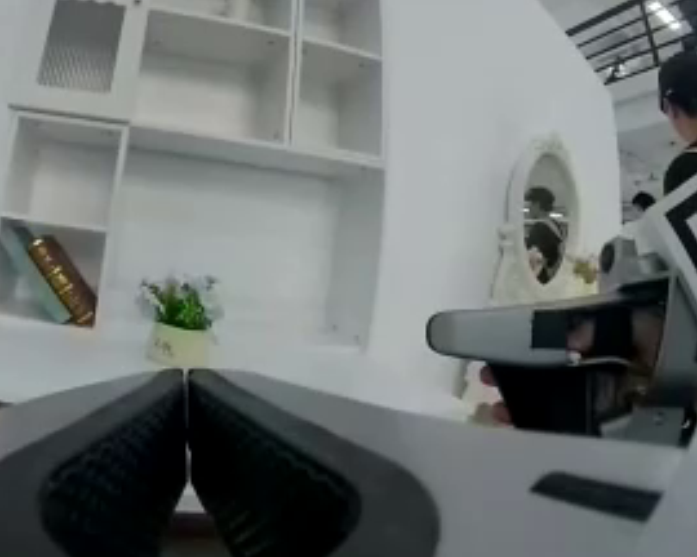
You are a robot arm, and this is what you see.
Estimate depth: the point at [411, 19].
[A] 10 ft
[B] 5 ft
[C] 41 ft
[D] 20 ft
B
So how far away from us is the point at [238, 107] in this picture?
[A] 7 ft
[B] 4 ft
B
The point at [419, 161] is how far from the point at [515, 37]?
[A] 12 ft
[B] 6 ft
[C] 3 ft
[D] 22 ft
C
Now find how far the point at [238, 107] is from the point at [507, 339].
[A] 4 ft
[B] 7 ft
A
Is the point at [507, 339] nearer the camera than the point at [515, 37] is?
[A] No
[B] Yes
B
